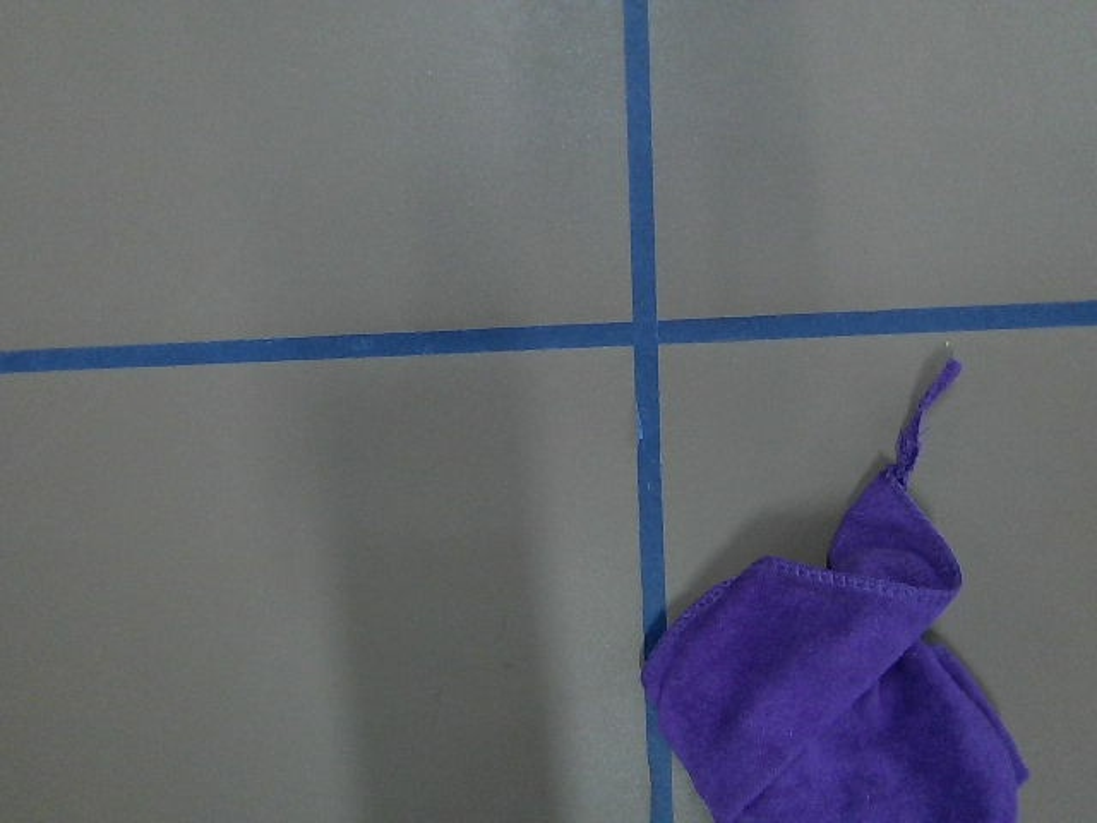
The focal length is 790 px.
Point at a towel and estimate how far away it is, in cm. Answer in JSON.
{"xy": [840, 703], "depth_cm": 29.6}
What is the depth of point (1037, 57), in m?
0.314
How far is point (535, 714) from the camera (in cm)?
33.6
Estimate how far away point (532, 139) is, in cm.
33.1
